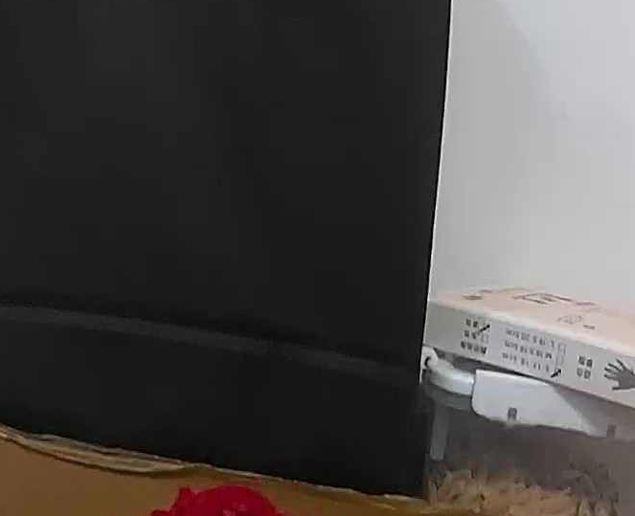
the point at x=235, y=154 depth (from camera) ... 284 mm
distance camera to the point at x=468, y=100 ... 376 mm
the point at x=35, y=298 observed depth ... 311 mm
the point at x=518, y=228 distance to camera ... 380 mm
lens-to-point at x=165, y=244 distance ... 296 mm
